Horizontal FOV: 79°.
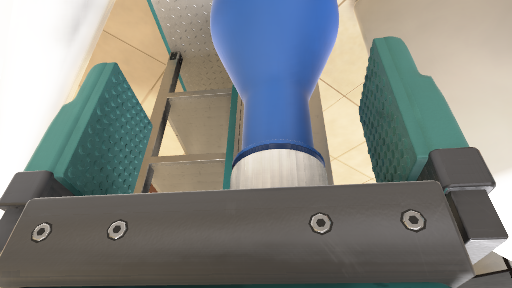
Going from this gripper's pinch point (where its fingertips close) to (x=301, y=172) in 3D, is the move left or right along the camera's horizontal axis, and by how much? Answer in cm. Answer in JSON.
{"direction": "right", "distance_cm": 1.7}

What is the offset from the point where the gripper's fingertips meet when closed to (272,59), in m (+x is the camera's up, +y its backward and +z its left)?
(0.009, 0.009, -0.010)

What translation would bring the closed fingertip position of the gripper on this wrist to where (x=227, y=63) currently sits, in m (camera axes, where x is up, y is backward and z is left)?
(0.013, -0.010, 0.009)

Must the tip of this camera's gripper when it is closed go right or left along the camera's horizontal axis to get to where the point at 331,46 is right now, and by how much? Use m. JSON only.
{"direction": "right", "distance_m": 0.040}

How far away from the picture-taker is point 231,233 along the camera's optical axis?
0.208 ft

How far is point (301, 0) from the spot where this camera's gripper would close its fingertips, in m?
0.043

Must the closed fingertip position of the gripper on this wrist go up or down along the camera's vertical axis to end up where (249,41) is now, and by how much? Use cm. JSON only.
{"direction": "up", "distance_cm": 1.8}

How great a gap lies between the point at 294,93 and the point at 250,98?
0.055ft

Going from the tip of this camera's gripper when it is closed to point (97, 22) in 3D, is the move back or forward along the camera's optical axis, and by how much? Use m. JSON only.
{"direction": "forward", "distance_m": 0.089}

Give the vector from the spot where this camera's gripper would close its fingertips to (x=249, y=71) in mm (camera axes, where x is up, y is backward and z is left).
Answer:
(6, 6, -1)

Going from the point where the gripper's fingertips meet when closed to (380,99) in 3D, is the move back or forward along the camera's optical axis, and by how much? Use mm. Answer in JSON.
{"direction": "back", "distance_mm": 24}

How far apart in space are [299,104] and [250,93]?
20 mm

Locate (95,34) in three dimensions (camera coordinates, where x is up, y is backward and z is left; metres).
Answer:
(0.089, -0.253, 0.131)

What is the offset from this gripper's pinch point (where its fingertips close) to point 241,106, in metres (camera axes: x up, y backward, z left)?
(0.086, -0.774, 0.038)

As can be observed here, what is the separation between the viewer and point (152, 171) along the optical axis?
87.8 centimetres

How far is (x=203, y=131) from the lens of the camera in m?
1.152

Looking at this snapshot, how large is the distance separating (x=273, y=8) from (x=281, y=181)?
0.076m

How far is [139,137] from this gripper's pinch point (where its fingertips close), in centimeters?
5.0

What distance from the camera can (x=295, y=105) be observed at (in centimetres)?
11.1

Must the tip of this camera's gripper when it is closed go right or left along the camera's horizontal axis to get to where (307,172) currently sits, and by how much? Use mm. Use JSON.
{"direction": "right", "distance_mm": 19}
